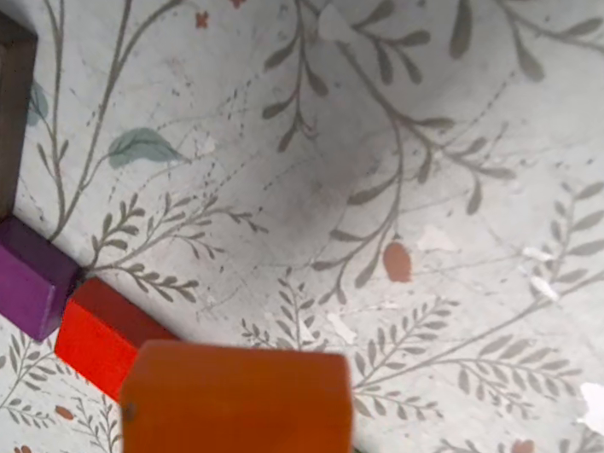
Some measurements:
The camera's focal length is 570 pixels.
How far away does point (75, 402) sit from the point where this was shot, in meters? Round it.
0.23 meters

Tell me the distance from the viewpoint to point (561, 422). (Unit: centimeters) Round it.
16 centimeters

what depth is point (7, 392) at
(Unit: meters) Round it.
0.25 meters

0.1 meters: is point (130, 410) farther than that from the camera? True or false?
False

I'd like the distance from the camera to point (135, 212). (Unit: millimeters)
184 millimeters

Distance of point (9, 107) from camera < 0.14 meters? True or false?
False

